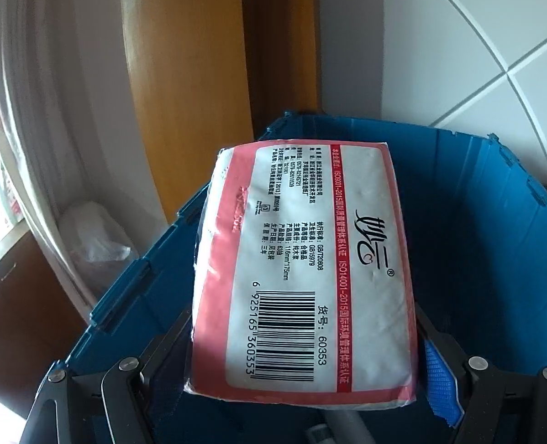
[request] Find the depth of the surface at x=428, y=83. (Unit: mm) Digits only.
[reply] 495
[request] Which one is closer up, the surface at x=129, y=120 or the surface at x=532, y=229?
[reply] surface at x=532, y=229
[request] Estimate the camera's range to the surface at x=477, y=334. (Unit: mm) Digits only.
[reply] 322
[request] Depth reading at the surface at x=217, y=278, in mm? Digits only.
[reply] 99
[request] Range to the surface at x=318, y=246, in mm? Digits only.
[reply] 100
